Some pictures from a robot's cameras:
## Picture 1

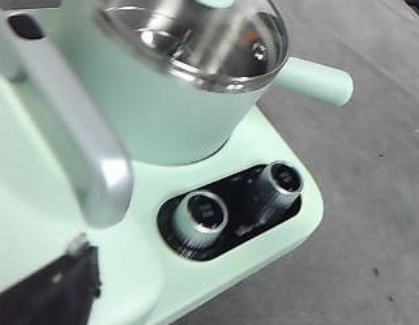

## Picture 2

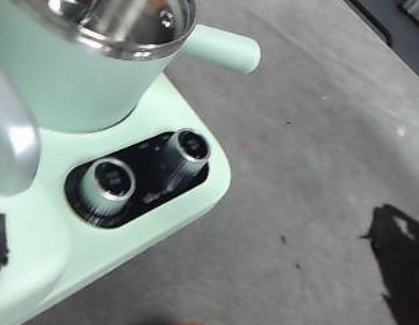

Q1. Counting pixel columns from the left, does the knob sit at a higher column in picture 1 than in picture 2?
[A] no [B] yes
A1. [B] yes

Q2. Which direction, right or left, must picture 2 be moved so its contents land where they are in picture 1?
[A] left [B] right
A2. [B] right

